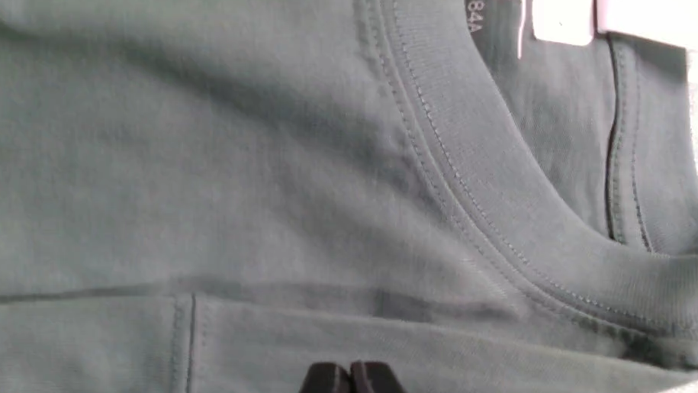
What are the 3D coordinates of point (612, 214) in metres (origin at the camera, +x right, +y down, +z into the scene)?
(0.073, 0.005, 0.196)

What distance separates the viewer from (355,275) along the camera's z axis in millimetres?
171

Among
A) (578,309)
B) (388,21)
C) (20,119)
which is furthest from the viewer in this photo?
(578,309)

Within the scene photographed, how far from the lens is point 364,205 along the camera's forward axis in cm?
16.8

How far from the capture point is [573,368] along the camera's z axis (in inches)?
7.13

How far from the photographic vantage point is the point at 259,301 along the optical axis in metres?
0.165

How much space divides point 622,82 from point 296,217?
3.67 inches

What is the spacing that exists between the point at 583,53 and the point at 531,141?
1.02 inches

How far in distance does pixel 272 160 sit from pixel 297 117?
0.038ft

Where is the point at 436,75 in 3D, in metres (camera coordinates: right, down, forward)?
(0.021, -0.029, 0.168)

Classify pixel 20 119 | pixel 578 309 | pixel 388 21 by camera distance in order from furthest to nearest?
pixel 578 309
pixel 388 21
pixel 20 119

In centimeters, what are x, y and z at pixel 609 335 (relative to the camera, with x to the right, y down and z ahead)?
(7.2, 3.8, 19.3)

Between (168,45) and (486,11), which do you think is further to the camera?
(486,11)

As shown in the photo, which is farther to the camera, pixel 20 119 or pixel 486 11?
pixel 486 11

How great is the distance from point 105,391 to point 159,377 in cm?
1.2

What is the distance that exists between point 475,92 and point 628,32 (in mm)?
44

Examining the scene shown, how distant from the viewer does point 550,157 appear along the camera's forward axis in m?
0.182

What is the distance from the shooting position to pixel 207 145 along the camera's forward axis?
158mm

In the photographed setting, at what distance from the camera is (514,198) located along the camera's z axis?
0.178 m

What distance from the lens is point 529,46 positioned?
6.88 inches

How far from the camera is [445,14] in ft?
0.561
